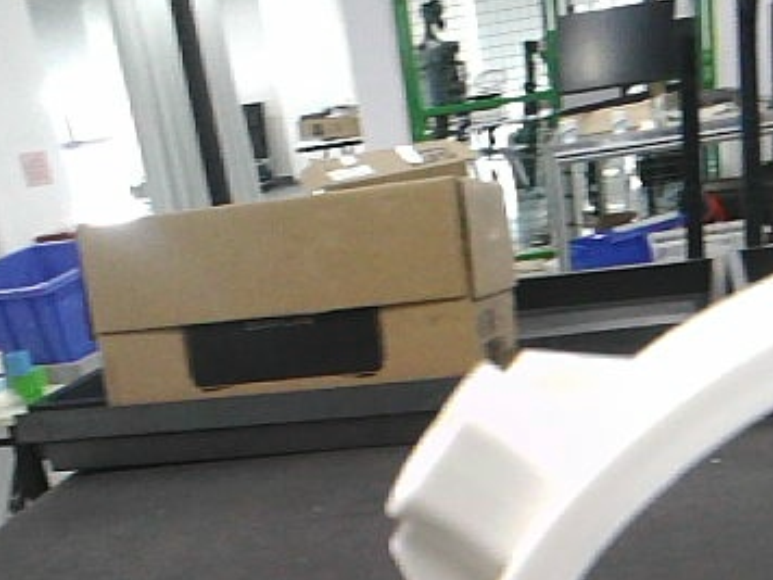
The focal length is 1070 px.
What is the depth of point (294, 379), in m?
1.221
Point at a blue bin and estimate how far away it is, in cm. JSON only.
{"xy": [22, 300], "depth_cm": 186.0}
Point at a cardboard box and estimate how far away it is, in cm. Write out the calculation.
Location: (376, 283)
Endpoints: (93, 321), (511, 268)
Size in the image = sqrt((511 - 93)^2 + (321 - 268)^2) = 421 px
True size: about 48.7 cm
Distance from the camera = focal length * true size / size in the image = 1070 * 48.7 / 421 = 123.8 cm
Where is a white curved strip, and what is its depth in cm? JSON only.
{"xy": [602, 442], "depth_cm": 8.4}
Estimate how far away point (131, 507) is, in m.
1.166
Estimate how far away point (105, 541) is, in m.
1.079
